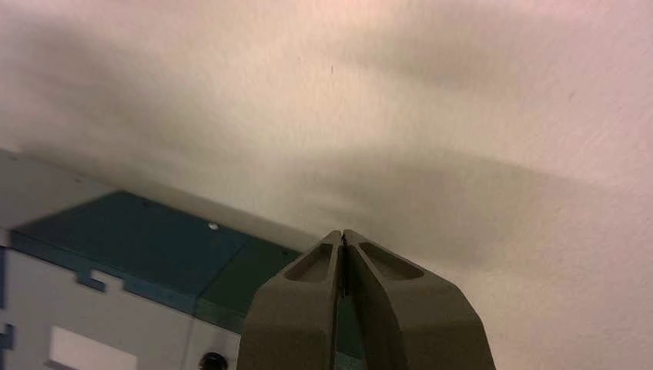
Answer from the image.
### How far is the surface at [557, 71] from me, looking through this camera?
I'd say 0.187 m.

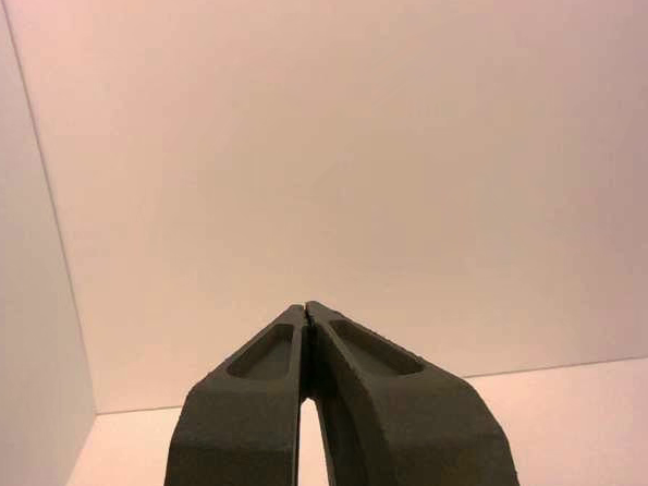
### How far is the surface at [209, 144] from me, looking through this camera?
I'd say 0.597 m.

